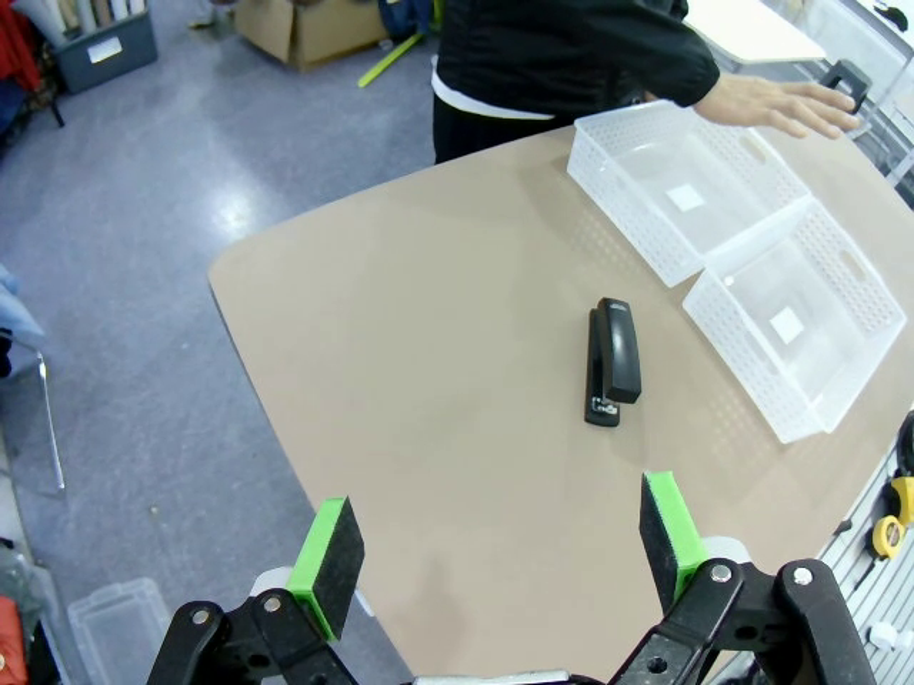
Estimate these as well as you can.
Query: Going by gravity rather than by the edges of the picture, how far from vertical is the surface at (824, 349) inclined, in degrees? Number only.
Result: 89
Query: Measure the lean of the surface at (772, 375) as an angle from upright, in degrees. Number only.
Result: 9
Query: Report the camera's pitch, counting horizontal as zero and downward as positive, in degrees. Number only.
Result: 62
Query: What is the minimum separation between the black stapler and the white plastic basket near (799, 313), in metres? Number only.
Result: 0.08
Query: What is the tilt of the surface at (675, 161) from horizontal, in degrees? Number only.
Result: 1
